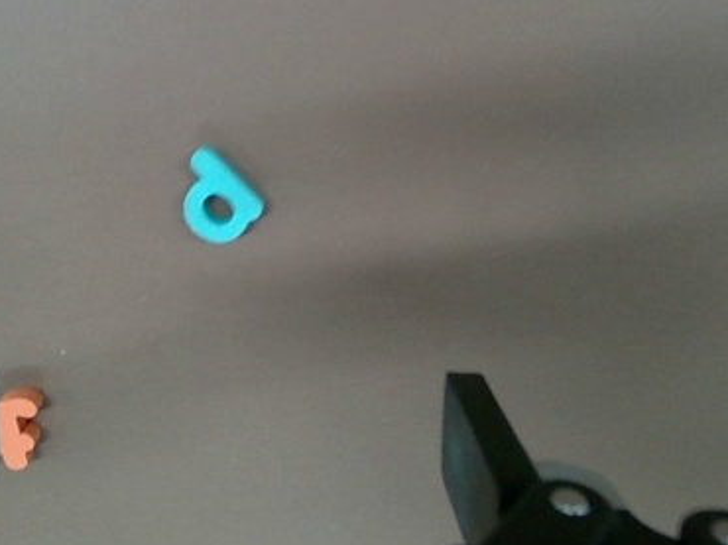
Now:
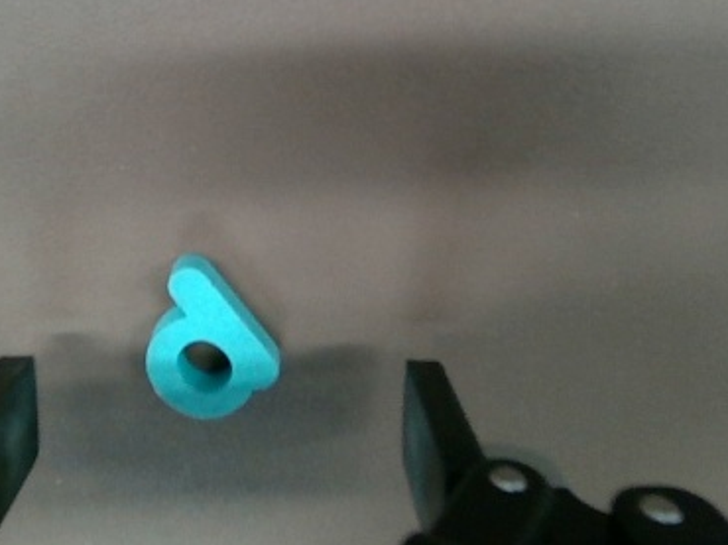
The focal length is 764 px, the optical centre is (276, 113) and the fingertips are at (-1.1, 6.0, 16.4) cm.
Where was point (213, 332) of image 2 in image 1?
[221, 188]
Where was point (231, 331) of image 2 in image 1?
[233, 187]
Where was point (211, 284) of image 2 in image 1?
[218, 160]
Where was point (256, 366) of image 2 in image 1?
[248, 205]
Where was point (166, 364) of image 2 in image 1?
[194, 210]
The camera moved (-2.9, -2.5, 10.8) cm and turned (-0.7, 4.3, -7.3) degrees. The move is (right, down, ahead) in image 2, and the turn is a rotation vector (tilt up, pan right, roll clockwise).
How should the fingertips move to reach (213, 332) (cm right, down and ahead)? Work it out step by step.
Match in image 1: (221, 188)
Lens distortion: small
Without the rotation = (221, 188) rotated by (0.7, -4.3, 7.3) degrees = (155, 168)
Disparity in y = 168 - 332 = -164 px
Pixels from centre = 168 - 113 = 55 px
Depth = (focal length * move down - pixels from centre * move ahead) / disparity = (764 * (-2.5) - 55 * 10.8) / (-164) = (-1910 - 594) / (-164) = -2504 / (-164) = 15.3 cm
Right of the camera = (x - centre x) * depth / focal length = (213 - 276) * 15.3 / 764 = -1.3 cm
Down from the camera = (y - centre y) * depth / focal length = (332 - 113) * 15.3 / 764 = 4.4 cm
Offset = (right, down, depth) - fingertips = (-1.3, 4.4, 15.3) - (-1.1, 6.0, 16.4) = (-0.2, -1.6, -1.1) cm
If I closed now, would that point be between the fingertips? maybe
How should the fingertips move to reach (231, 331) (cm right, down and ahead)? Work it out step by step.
Match in image 1: (233, 187)
Lens distortion: small
Without the rotation = (233, 187) rotated by (0.7, -4.3, 7.3) degrees = (167, 168)
Disparity in y = 168 - 331 = -163 px
Pixels from centre = 168 - 113 = 55 px
Depth = (focal length * move down - pixels from centre * move ahead) / disparity = (764 * (-2.5) - 55 * 10.8) / (-163) = (-1910 - 594) / (-163) = -2504 / (-163) = 15.4 cm
Right of the camera = (x - centre x) * depth / focal length = (231 - 276) * 15.4 / 764 = -0.9 cm
Down from the camera = (y - centre y) * depth / focal length = (331 - 113) * 15.4 / 764 = 4.4 cm
Offset = (right, down, depth) - fingertips = (-0.9, 4.4, 15.4) - (-1.1, 6.0, 16.4) = (0.2, -1.6, -1.0) cm
If I closed now, would that point be between the fingertips? maybe
